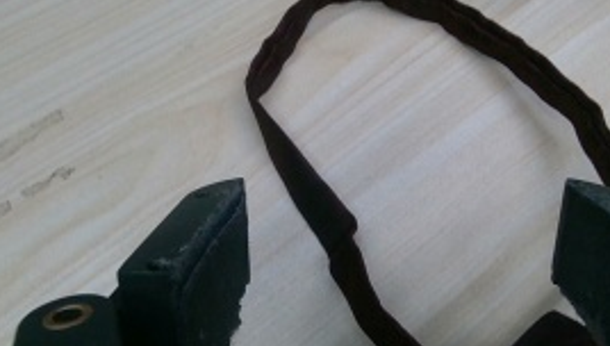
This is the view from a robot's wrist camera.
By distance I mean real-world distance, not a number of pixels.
Question: What is the distance between the spot at (139, 187) and the spot at (401, 108), measured point to point? Round it.
Answer: 4 inches.

Question: Estimate depth: the strap near (424, 5). Round it.
Answer: 8 inches.

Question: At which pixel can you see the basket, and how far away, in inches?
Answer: I'd need a view that shows the basket, and this one doesn't.

